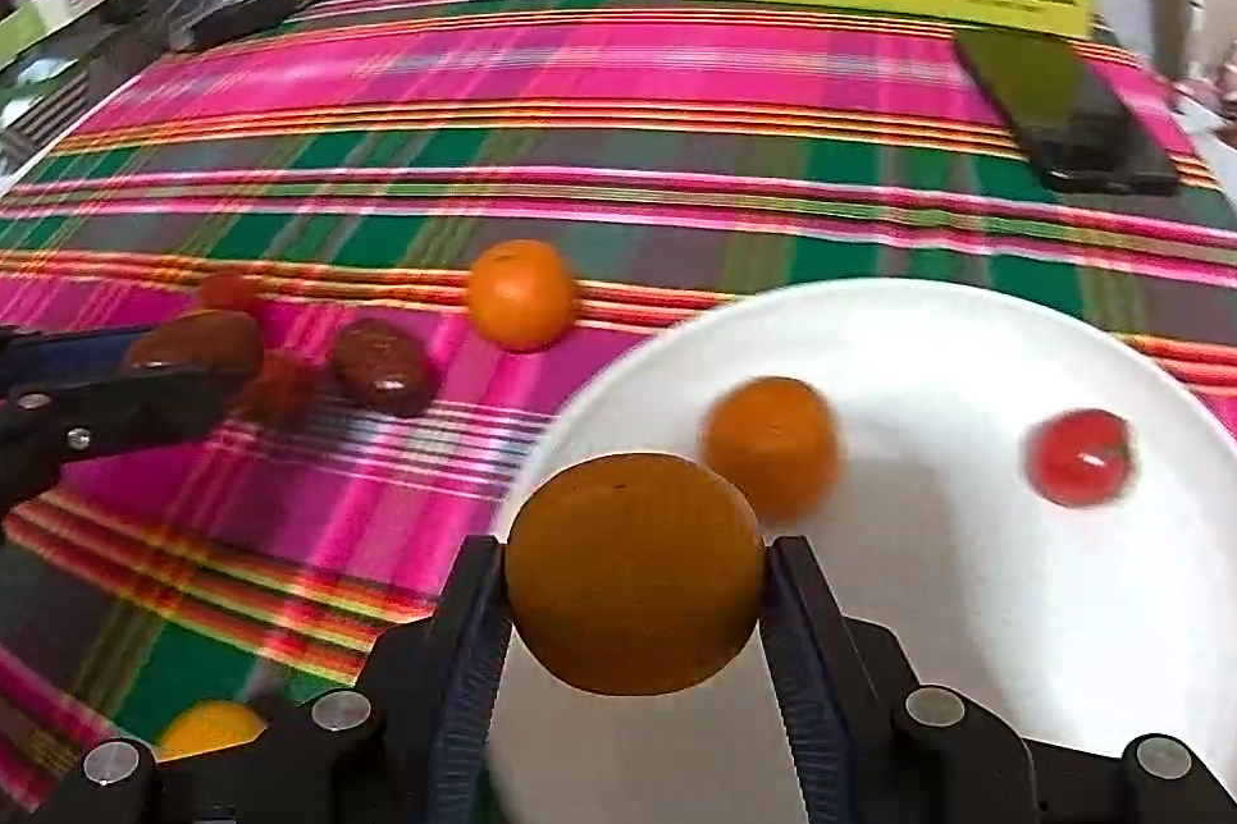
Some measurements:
If the gripper drifted off the tangerine seen at (x=521, y=289) and ended up over the black phone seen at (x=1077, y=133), which way did it drift, right or left?
A) left B) right
B)
Would the black phone have to move rightward in the picture to reach its centre?
A) no B) yes
A)
Hooking the white plate seen at (x=1148, y=612) and towing it leftward across the picture would take it which way, toward the centre or away from the centre?
A) toward the centre B) away from the centre
A)
